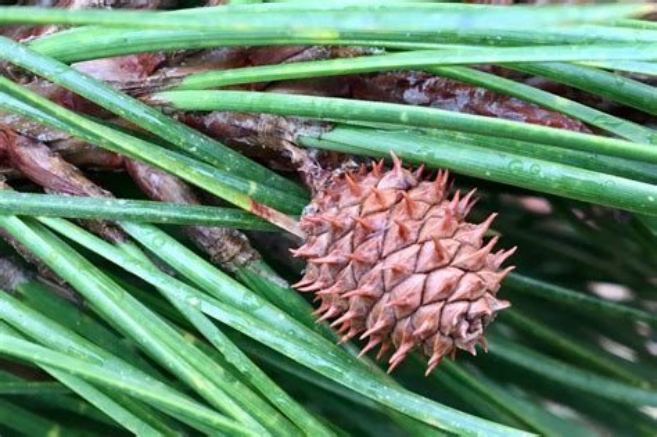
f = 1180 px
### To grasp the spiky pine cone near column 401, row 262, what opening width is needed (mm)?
20 millimeters

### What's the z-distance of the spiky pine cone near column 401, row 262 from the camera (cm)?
11.5 centimeters

